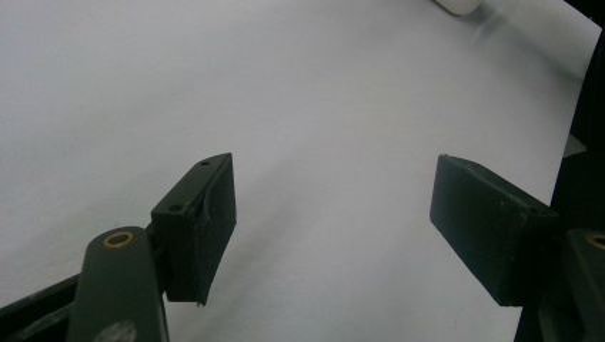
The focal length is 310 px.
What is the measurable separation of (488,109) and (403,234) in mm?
158

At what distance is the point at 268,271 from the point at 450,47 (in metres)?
0.266

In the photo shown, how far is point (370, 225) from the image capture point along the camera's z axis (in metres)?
0.175

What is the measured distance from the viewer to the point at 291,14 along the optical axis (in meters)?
0.243

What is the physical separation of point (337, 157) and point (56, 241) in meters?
0.143

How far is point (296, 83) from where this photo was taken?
0.688 feet

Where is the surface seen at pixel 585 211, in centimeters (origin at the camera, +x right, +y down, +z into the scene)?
(21.9, 3.1, 23.8)

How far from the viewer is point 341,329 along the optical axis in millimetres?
144

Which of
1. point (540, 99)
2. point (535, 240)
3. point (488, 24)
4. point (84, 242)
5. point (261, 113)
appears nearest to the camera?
point (535, 240)

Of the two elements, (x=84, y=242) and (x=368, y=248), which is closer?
(x=84, y=242)

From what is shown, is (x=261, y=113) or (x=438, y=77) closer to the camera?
(x=261, y=113)

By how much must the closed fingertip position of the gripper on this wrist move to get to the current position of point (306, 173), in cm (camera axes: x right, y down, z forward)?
(-0.8, -0.1, 6.7)

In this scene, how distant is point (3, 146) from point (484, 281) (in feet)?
0.642

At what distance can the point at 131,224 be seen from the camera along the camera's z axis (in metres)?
0.138

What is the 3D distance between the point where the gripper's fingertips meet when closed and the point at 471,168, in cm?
4.5

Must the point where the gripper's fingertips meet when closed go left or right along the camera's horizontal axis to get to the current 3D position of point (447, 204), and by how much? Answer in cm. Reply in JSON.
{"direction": "right", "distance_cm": 3.7}

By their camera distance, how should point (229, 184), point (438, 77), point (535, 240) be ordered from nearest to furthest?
point (535, 240)
point (229, 184)
point (438, 77)

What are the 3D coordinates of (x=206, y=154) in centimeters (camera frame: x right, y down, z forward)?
(-5.2, -0.9, 16.6)

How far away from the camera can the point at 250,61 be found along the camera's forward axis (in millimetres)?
207

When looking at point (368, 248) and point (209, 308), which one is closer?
point (209, 308)

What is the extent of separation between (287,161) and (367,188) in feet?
0.166

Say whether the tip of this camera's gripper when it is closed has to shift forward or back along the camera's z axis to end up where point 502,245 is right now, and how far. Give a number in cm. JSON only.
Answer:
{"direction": "back", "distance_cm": 3.7}

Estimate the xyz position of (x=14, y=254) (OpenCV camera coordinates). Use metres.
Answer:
(-0.113, 0.033, 0.121)

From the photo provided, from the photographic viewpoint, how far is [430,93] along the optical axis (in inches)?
9.76

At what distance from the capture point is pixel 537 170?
0.243 meters

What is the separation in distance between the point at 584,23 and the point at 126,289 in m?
0.584

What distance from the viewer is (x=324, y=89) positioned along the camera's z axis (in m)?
0.215
